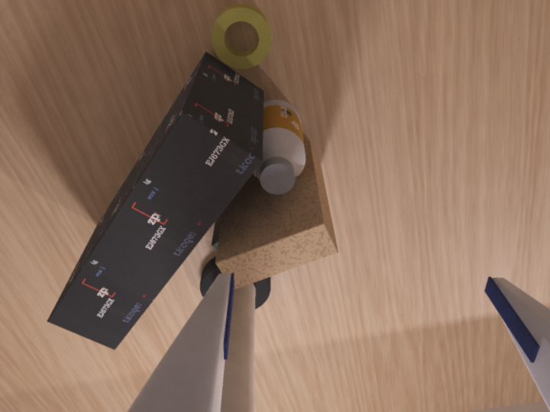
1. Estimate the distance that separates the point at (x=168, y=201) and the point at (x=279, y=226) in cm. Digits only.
9.6
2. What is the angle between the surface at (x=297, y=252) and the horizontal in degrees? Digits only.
0
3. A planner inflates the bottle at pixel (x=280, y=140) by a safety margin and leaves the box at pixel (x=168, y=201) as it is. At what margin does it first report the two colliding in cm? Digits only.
0.4
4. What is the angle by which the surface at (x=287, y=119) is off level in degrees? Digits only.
90
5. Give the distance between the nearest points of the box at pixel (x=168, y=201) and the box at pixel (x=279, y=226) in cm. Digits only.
2.2
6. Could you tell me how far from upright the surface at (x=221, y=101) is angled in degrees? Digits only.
0
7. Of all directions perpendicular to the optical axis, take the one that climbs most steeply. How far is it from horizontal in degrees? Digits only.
33
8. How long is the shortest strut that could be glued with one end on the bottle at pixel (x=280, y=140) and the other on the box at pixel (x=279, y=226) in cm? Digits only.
0.6
